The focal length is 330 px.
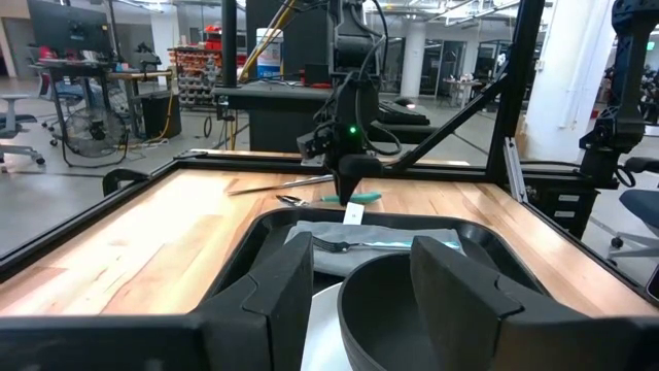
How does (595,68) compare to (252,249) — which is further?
(595,68)

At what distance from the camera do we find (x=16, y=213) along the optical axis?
2.217m

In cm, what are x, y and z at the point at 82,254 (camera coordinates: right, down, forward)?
(-32.9, 8.5, 43.4)

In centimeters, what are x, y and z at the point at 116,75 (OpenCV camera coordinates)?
(-226.9, -119.2, 347.2)

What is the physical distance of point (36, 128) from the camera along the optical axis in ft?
12.431

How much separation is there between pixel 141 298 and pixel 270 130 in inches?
74.16

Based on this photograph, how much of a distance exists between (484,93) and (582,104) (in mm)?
3104

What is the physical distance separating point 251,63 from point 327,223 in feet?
3.639

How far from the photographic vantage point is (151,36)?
15.188 ft

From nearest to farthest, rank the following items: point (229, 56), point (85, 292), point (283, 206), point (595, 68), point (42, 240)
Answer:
point (85, 292) < point (42, 240) < point (283, 206) < point (229, 56) < point (595, 68)

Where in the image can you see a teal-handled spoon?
(328, 198)

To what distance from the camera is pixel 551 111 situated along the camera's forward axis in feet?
10.525

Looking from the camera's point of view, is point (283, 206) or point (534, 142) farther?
point (534, 142)

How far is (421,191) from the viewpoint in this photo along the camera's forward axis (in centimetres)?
70.7

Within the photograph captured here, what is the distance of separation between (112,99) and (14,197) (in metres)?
1.609

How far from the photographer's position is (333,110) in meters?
0.498

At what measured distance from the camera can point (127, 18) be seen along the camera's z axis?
4386 millimetres

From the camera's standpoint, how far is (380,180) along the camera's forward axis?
0.750 m
